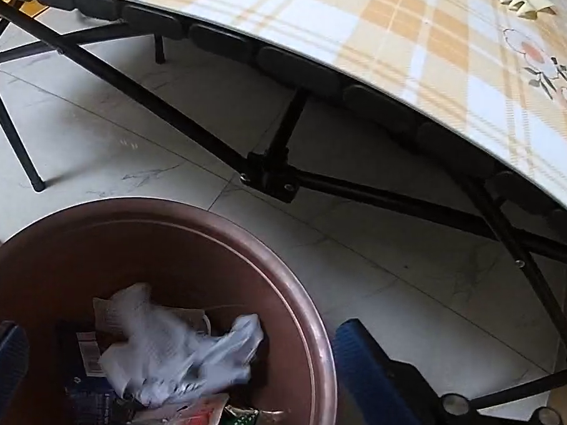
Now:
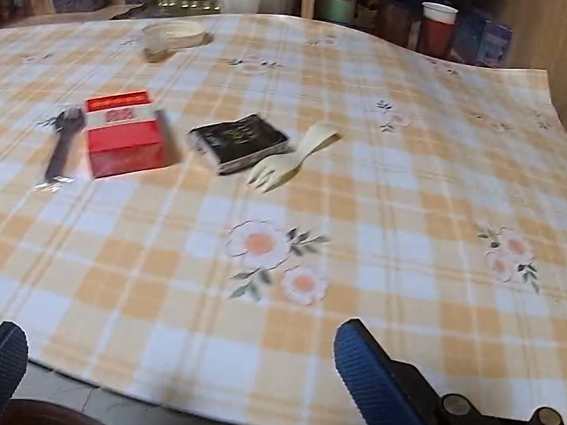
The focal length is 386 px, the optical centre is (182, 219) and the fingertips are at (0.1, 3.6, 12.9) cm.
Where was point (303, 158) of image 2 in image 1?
[538, 10]
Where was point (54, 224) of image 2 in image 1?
out of view
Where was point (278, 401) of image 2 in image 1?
out of view
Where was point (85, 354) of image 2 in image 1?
[397, 74]
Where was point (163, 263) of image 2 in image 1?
[453, 26]
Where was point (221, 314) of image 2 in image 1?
[528, 95]
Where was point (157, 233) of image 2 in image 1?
[436, 0]
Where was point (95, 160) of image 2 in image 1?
out of view
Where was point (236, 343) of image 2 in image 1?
[550, 129]
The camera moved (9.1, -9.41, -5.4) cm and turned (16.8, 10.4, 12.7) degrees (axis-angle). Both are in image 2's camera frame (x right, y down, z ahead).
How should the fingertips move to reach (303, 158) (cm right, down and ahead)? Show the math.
Same point in image 1: (538, 10)
Lens distortion: too large to triangulate
Estimated depth ≈ 28.9 cm
Right of the camera ≈ 9.5 cm
Down from the camera ≈ -4.7 cm
From the fingertips = (right, down, depth) − fingertips = (9.5, -4.7, 28.9) − (0.1, 3.6, 12.9) = (9.4, -8.3, 16.0) cm
Between the fingers? no
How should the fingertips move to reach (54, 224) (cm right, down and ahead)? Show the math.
Same point in image 1: out of view, so can't triangulate
Estimated depth ≈ 24.9 cm
Right of the camera ≈ -8.6 cm
Down from the camera ≈ 0.4 cm
From the fingertips = (right, down, depth) − fingertips = (-8.6, 0.4, 24.9) − (0.1, 3.6, 12.9) = (-8.7, -3.2, 12.0) cm
Between the fingers? no
